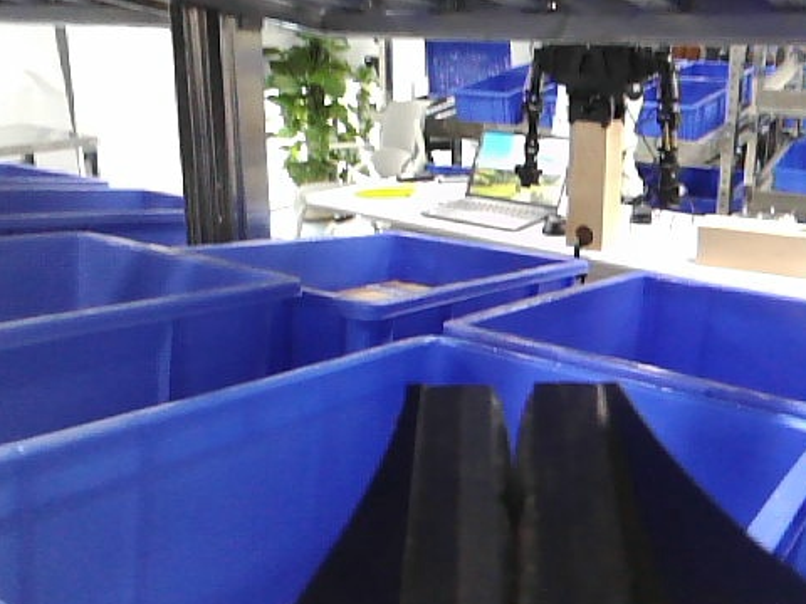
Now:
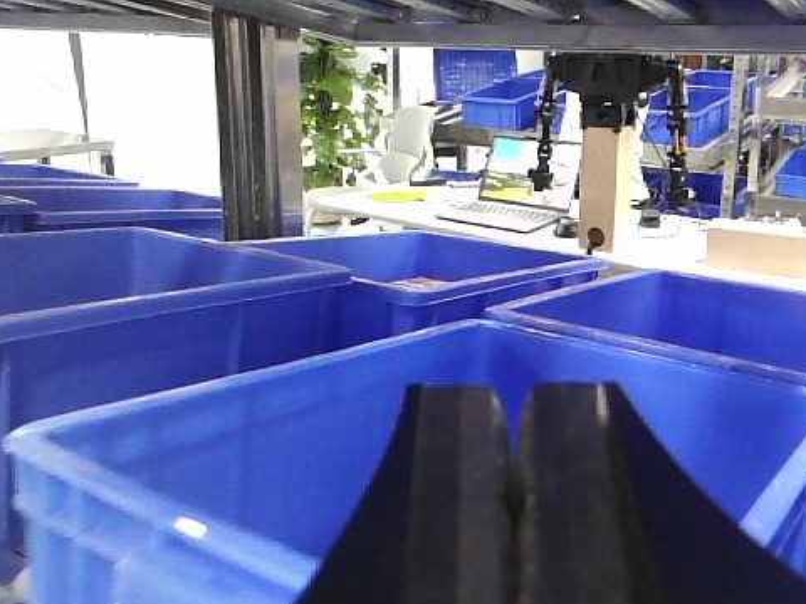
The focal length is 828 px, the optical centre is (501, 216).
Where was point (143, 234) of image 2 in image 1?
[88, 240]
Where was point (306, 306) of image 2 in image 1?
[251, 319]
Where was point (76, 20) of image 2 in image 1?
[42, 13]
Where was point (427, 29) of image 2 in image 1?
[398, 19]
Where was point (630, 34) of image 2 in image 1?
[609, 24]
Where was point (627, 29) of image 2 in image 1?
[605, 18]
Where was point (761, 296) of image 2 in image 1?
[749, 301]
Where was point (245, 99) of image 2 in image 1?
[205, 95]
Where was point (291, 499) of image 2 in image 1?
[202, 549]
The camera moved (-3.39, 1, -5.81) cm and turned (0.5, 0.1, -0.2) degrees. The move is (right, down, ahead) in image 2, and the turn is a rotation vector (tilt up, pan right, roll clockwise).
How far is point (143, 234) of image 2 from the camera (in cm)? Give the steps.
Same point in image 1: (88, 240)
Lens distortion: small
Corrected for the turn = (88, 240) rotated by (-0.5, -0.1, 0.2) degrees = (86, 246)
Parallax in x = 86 - 143 = -57 px
Pixels from centre = 86 - 501 = -415 px
Depth = (focal length × move right - pixels from centre × move ahead) / parallax = (828 × (-3.39) - (-415) × (-5.81)) / (-57) = (-2806.92 - 2411.15) / (-57) = -5218.07 / (-57) = 91.5 cm
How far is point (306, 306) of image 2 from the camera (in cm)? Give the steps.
Same point in image 1: (251, 319)
Lens distortion: small
Corrected for the turn = (251, 319) rotated by (-0.5, -0.1, 0.2) degrees = (249, 326)
Parallax in x = 249 - 306 = -57 px
Pixels from centre = 249 - 501 = -252 px
Depth = (focal length × move right - pixels from centre × move ahead) / parallax = (828 × (-3.39) - (-252) × (-5.81)) / (-57) = (-2806.92 - 1464.12) / (-57) = -4271.04 / (-57) = 74.9 cm
